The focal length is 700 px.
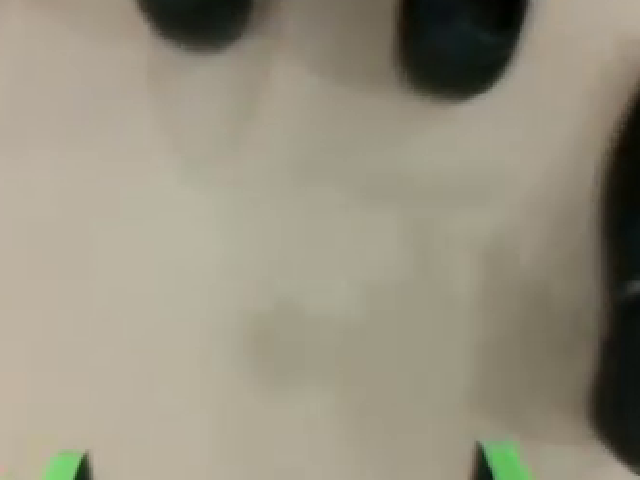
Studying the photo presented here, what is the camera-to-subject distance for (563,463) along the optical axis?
0.42 m

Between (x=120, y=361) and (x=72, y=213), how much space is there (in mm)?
96

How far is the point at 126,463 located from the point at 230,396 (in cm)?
8.1

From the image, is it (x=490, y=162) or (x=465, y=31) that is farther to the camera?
(x=490, y=162)

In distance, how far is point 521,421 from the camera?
16.68 inches

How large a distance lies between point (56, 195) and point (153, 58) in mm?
103

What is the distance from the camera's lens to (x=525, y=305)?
0.42 metres

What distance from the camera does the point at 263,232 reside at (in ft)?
1.36

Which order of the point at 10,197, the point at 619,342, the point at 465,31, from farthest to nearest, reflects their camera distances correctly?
the point at 10,197
the point at 619,342
the point at 465,31

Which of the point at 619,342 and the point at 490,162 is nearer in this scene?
the point at 619,342

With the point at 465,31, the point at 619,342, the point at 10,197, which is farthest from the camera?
the point at 10,197

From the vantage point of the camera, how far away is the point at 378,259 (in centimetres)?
41.9

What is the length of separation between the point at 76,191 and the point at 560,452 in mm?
349

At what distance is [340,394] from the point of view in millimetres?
419

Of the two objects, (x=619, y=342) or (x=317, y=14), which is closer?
(x=619, y=342)

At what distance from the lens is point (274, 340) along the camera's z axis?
1.368ft

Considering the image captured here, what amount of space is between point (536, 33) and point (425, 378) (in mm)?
228

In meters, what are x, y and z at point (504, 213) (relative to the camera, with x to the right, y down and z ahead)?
(0.113, -0.017, 0.421)

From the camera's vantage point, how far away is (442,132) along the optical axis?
419mm

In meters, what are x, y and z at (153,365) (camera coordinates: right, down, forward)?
(-0.101, 0.076, 0.415)

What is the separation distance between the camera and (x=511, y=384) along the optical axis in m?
0.42

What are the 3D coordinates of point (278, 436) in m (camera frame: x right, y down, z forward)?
(-0.025, 0.120, 0.418)

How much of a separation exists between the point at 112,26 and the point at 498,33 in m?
0.23
